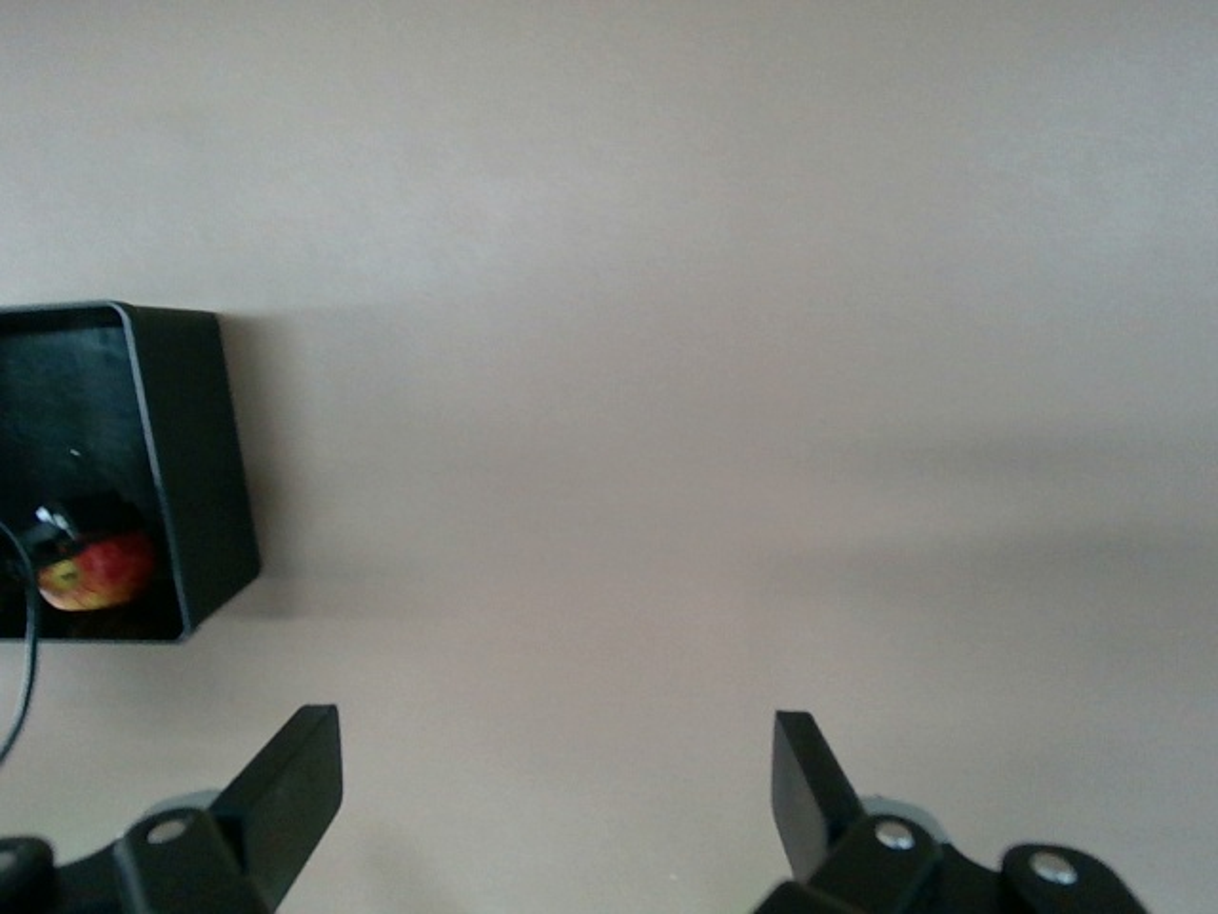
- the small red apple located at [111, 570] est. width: 5.3 cm.
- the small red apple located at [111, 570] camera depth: 56.6 cm.
